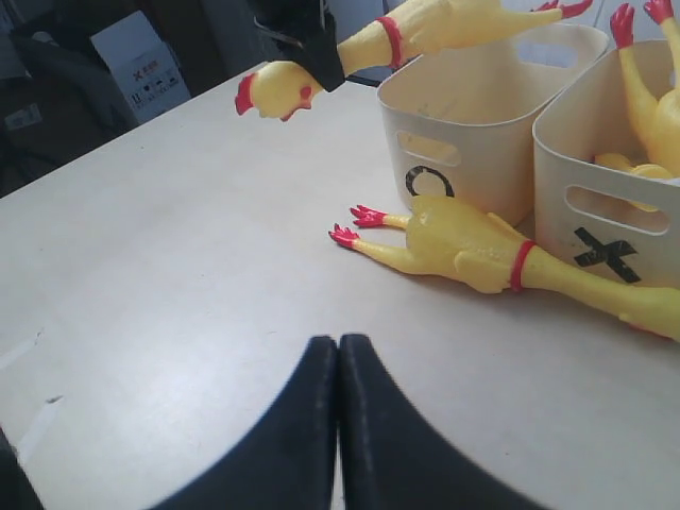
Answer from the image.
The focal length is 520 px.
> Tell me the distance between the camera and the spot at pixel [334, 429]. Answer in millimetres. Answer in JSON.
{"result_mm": 92}
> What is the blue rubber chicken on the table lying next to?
It's yellow, not blue; it's beside the bins.
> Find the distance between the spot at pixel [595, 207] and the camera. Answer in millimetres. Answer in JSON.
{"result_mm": 433}
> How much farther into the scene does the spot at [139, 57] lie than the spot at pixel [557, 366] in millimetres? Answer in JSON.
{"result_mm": 1240}
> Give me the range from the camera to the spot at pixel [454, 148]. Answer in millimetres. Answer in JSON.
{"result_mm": 508}
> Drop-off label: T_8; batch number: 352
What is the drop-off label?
The drop-off label is T_8.
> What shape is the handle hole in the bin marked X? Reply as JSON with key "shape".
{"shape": "rounded rectangle"}
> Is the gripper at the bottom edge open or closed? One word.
Closed
